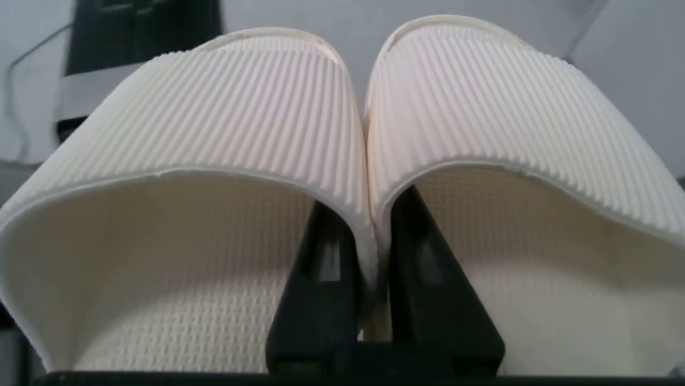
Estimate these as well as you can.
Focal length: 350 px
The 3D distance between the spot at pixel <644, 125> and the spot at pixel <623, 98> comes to 56 millimeters.
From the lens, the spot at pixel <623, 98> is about 544 millimeters away.
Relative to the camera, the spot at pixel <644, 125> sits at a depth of 518 millimeters.
